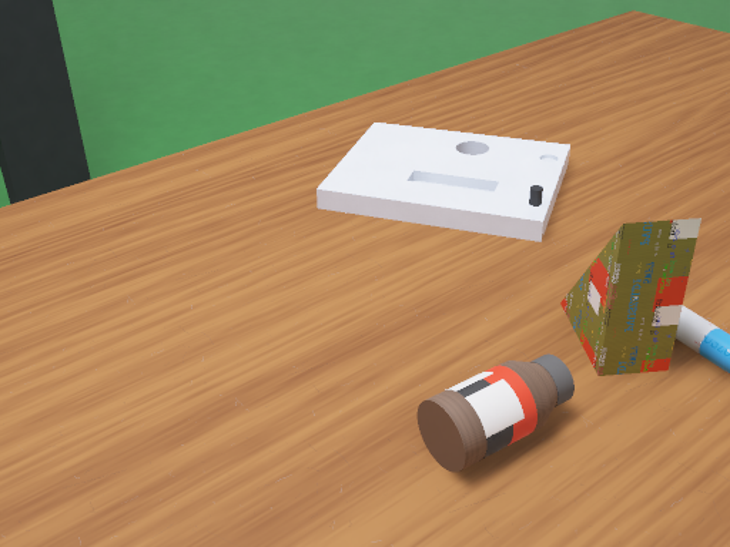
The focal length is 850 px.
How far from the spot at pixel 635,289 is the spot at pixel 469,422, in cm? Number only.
13.8
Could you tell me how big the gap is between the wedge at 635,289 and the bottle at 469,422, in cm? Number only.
4.3
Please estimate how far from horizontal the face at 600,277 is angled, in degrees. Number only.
90
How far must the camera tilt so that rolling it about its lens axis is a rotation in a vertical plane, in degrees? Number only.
32
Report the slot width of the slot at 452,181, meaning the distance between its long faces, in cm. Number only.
2.2
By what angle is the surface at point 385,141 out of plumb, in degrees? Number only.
90
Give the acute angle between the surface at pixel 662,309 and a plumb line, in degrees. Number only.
0
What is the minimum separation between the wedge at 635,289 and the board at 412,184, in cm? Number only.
8.6
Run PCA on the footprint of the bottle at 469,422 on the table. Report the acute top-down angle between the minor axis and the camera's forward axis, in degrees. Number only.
34
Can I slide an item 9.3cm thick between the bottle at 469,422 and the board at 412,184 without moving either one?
yes
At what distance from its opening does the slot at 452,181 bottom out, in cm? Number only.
1.0
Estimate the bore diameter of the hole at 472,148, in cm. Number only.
3.2
